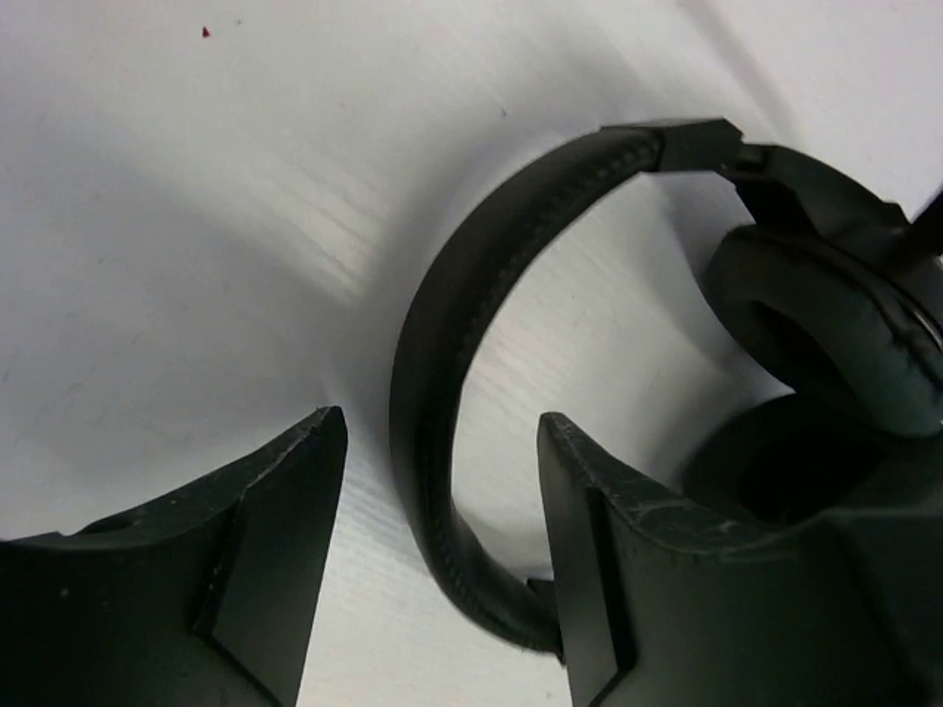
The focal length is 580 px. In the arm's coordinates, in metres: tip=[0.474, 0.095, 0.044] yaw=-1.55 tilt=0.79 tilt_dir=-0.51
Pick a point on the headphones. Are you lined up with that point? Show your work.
Headphones: pixel (827, 287)
Spot straight below the gripper: (439, 423)
Gap right in the image ~ 0.097 m
Gap up in the image ~ 0.034 m
Image right, in the arm's axes = (cos(yaw), sin(yaw)) = (cos(-1.55), sin(-1.55)) = (0.021, -1.000)
Image up, in the arm's axes = (-sin(yaw), cos(yaw)) = (1.000, 0.021)
Move = gap right * image right + gap up * image up = 0.097 * (0.021, -1.000) + 0.034 * (1.000, 0.021) = (0.036, -0.096) m
New position = tip + move = (0.474, 0.095) + (0.036, -0.096) = (0.510, -0.001) m
Distance to move = sqrt(0.036**2 + (-0.096)**2) = 0.103 m
Lined up (within 0.02 m)? 0.103 >= 0.02, so no
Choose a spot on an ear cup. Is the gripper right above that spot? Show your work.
Ear cup: pixel (833, 330)
Spot straight below the gripper: (439, 423)
Gap right in the image ~ 0.099 m
Gap up in the image ~ 0.023 m
Image right, in the arm's axes = (cos(yaw), sin(yaw)) = (cos(-1.55), sin(-1.55)) = (0.021, -1.000)
Image up, in the arm's axes = (-sin(yaw), cos(yaw)) = (1.000, 0.021)
Move = gap right * image right + gap up * image up = 0.099 * (0.021, -1.000) + 0.023 * (1.000, 0.021) = (0.025, -0.099) m
New position = tip + move = (0.474, 0.095) + (0.025, -0.099) = (0.499, -0.004) m
Distance to move = sqrt(0.025**2 + (-0.099)**2) = 0.102 m
Lined up (within 0.02 m)? 0.102 >= 0.02, so no
